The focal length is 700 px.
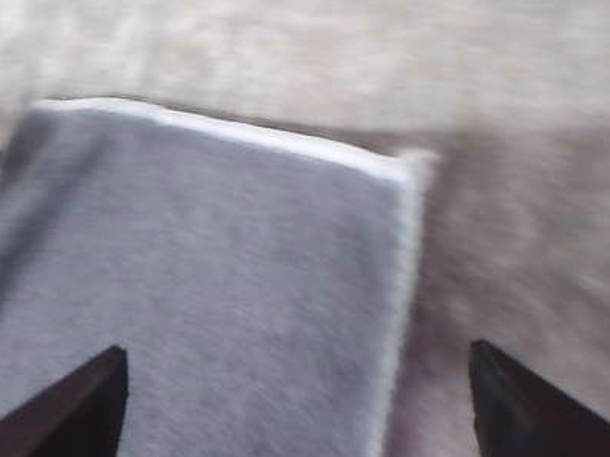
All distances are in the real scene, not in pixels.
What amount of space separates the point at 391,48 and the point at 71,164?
0.152 meters

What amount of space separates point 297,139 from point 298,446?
83 mm

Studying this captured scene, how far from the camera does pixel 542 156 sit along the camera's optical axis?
0.151m

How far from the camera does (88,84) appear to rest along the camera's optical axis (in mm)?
280

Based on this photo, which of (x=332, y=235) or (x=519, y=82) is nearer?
(x=519, y=82)

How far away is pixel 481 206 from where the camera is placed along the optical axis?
158mm

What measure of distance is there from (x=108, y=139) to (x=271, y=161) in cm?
8.8

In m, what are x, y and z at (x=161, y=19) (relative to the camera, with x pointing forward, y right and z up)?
(0.254, -0.053, 0.077)

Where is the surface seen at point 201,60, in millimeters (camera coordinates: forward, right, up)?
(234, -35, 57)

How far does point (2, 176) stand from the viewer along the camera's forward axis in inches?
12.44

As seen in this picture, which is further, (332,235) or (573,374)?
(332,235)

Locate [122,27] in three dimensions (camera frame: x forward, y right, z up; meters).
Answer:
(0.270, -0.071, 0.079)

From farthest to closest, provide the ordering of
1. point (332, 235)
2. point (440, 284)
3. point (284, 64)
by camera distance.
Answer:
point (284, 64)
point (332, 235)
point (440, 284)

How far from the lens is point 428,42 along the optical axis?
0.572 ft

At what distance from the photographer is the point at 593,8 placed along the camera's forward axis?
148 millimetres

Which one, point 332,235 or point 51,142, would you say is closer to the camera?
point 332,235

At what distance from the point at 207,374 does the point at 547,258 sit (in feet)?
0.350

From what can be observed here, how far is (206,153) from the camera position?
224 mm

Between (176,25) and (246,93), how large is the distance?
0.165 feet

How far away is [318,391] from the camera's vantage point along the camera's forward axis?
7.10 inches

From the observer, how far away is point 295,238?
0.194 meters

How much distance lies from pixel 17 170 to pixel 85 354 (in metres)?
0.103

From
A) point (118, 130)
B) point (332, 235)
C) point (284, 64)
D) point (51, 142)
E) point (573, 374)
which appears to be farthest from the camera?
point (51, 142)
